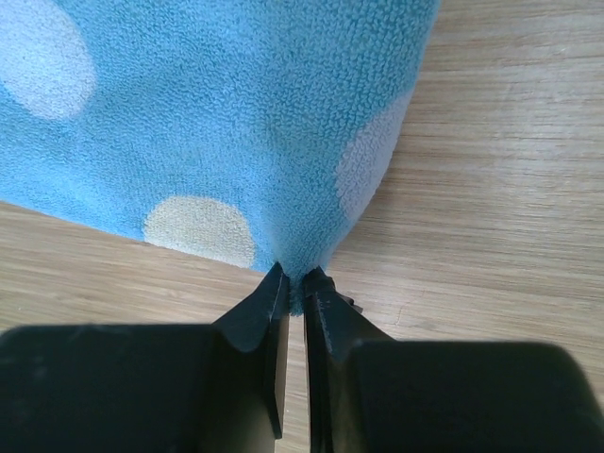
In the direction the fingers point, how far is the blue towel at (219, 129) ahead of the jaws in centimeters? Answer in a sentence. Measured along the approach axis, the fingertips are short of the blue towel at (219, 129) by 2.2cm.
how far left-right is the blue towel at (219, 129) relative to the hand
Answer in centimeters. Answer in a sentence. The sideways correction needed to align the end effector with the blue towel at (219, 129) is 2.5cm left.
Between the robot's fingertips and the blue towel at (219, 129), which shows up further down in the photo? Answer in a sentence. The robot's fingertips are further down in the photo.
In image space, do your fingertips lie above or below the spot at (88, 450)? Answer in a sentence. The fingertips appear above the spot at (88, 450) in the photo.
